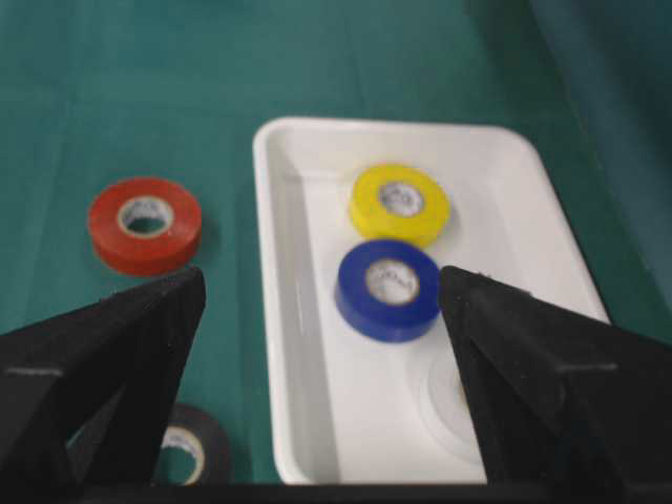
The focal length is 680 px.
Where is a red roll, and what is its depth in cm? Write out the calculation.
Pixel: (145, 217)
Edges: (88, 226), (201, 226)
Size in the image = 201 - 88 = 113 px
Real size: about 7.0 cm
Depth = focal length * real size / size in the image = 680 * 7.0 / 113 = 42.1 cm
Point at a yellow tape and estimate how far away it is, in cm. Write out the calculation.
Pixel: (397, 204)
Edges: (352, 196), (449, 212)
Size in the image = sqrt((449 - 352)^2 + (212 - 196)^2) = 98 px
Real size: about 7.1 cm
Depth = focal length * real size / size in the image = 680 * 7.1 / 98 = 49.3 cm
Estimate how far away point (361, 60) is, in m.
0.62
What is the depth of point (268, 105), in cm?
56.1
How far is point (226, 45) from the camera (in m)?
0.60
